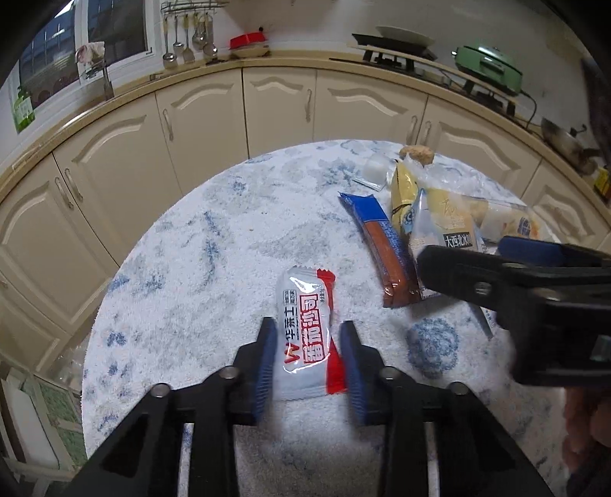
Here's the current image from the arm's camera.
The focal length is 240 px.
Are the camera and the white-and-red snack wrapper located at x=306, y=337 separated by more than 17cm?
no
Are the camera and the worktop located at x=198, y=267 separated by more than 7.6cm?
yes
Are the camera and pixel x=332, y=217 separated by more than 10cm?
yes
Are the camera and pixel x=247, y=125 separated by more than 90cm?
yes
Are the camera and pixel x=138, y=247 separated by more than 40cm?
no
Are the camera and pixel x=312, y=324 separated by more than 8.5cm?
yes
